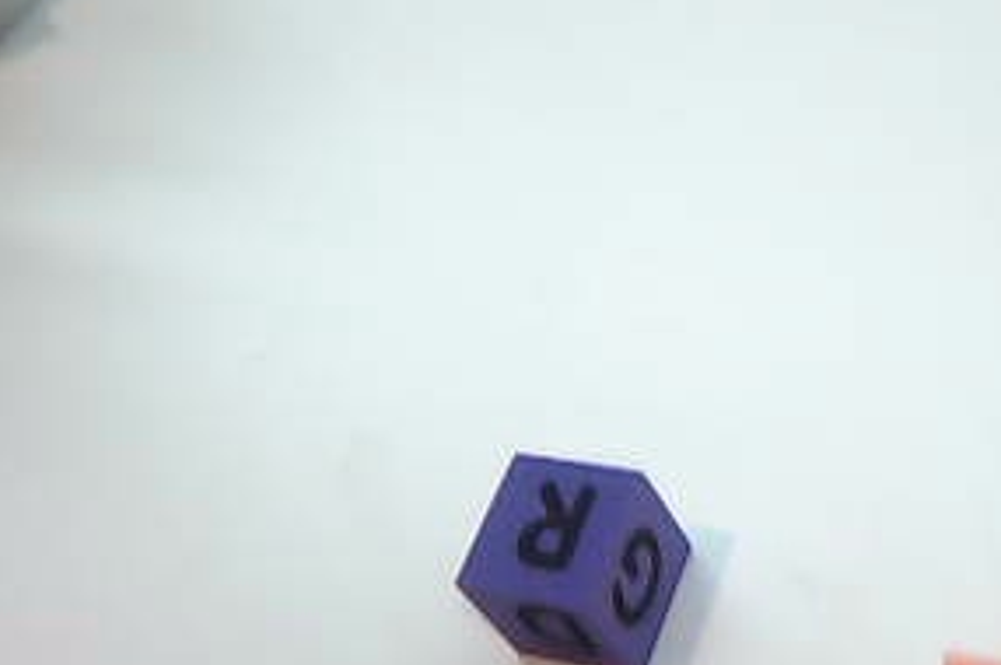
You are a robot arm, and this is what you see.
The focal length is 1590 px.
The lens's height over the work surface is 451 millimeters.
